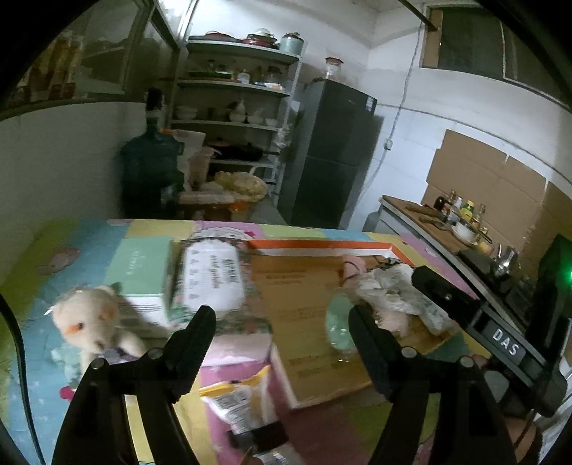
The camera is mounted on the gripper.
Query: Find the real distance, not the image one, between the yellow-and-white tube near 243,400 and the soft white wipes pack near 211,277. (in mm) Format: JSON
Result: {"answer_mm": 114}
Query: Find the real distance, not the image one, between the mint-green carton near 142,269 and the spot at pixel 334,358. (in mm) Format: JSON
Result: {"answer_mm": 212}
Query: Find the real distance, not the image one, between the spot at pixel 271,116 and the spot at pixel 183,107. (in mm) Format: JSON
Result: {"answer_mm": 856}
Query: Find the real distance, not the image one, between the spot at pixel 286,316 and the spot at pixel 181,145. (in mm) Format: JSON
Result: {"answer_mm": 1190}
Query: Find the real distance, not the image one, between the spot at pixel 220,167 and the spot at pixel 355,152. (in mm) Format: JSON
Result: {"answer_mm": 1256}
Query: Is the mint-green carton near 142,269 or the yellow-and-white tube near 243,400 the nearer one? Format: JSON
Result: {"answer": "yellow-and-white tube"}
